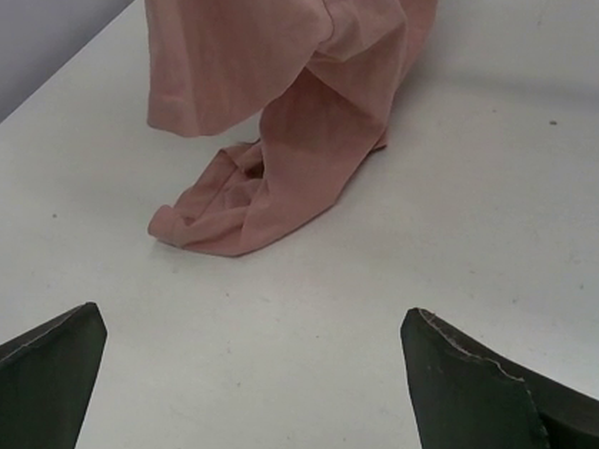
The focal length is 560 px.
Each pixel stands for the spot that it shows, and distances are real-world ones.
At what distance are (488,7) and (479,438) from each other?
67.1 cm

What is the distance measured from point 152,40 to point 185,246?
21.8 cm

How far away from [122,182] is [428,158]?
341 mm

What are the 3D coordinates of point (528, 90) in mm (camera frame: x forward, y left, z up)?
(564, -223, 130)

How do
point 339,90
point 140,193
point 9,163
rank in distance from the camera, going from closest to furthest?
point 339,90 < point 140,193 < point 9,163

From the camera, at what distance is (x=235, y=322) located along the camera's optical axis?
0.47m

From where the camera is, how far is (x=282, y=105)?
51.6cm

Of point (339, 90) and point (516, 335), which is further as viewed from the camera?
point (339, 90)

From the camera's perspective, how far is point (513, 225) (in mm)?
466

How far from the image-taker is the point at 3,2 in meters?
0.81

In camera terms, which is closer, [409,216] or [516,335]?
[516,335]

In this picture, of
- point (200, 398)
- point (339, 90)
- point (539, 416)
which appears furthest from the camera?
point (339, 90)

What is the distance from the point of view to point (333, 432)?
1.276 ft

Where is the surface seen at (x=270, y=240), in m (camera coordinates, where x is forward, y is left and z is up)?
(0.517, 0.027, -0.016)

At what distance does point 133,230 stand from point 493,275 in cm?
35.5

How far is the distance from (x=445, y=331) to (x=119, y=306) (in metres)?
0.45

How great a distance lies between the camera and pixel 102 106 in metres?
0.76

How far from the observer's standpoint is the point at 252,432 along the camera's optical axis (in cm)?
40.3

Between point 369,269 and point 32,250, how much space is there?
0.38 metres

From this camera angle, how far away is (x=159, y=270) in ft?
1.75

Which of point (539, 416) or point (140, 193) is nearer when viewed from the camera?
point (539, 416)

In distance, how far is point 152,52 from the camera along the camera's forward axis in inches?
14.92

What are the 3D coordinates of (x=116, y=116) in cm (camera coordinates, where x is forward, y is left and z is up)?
(73.5, 24.1, 14.2)
